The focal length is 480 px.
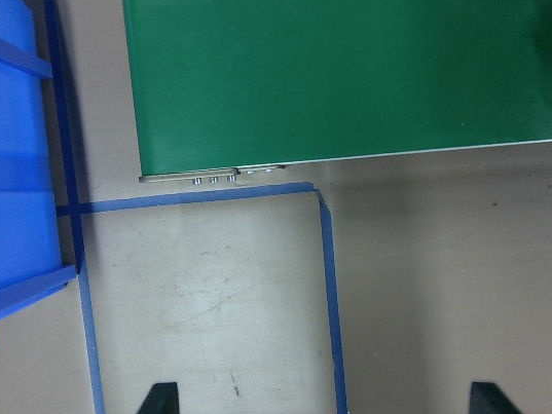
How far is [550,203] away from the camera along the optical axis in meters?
0.44

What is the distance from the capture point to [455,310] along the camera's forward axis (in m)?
0.45

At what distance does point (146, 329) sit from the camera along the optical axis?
1.532 feet

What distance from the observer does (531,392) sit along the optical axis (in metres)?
0.45

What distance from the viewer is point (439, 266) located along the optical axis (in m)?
0.45

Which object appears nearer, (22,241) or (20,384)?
(22,241)

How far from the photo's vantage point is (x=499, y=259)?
44.5 centimetres

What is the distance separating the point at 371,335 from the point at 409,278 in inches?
2.60

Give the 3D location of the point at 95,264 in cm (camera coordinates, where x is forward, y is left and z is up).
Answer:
(46.6, 17.5, -5.6)

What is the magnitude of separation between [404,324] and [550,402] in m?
0.16

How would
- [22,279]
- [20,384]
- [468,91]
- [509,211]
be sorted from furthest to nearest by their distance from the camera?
[20,384] > [509,211] > [22,279] > [468,91]

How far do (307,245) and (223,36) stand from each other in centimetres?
20.0

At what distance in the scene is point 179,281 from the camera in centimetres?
46.3

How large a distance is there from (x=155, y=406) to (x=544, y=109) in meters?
0.37

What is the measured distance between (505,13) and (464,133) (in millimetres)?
98

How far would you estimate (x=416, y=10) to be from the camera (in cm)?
37.2

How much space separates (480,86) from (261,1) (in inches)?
7.27

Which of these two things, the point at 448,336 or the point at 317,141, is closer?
the point at 317,141

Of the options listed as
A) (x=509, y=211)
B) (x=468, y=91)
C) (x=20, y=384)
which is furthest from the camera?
(x=20, y=384)

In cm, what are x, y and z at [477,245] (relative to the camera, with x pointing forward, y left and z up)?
(44.5, -19.2, -3.6)

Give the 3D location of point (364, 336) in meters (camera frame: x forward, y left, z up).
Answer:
(0.456, -0.086, -0.126)

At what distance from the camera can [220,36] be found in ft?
1.25

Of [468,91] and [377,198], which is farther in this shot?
[377,198]
